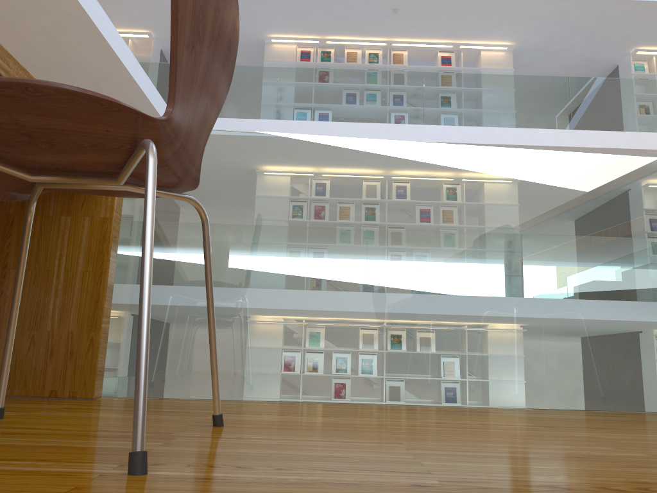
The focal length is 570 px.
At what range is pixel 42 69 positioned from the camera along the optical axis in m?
5.61

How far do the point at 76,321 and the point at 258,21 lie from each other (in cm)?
737

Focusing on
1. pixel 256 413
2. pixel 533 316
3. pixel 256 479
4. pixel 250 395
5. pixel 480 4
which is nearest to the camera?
pixel 256 479

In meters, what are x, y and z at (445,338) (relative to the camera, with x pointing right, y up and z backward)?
(0.33, -0.26, -1.60)

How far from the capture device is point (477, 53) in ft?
27.9

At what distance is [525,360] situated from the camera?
5.27ft

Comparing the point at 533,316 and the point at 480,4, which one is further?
the point at 480,4

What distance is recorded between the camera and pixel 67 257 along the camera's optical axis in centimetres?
145

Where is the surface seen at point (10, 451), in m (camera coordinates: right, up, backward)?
(-0.35, -0.23, -0.62)

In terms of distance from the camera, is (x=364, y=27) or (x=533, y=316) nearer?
(x=533, y=316)

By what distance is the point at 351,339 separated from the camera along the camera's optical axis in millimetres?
1577

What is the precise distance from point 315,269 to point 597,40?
818 centimetres

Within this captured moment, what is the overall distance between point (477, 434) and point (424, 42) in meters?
8.11

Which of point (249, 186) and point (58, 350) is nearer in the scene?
point (58, 350)

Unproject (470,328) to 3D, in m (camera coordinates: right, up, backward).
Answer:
(0.40, -0.23, -1.61)

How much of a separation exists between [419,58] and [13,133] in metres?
8.65

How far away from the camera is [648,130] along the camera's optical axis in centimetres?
701

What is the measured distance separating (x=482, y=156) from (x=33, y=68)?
5348mm

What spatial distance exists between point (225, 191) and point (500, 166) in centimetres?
82

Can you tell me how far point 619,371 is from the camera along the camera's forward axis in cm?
162

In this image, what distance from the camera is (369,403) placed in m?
1.55

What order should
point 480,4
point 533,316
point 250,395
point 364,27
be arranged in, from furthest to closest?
point 364,27, point 480,4, point 533,316, point 250,395

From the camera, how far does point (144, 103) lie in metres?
6.19
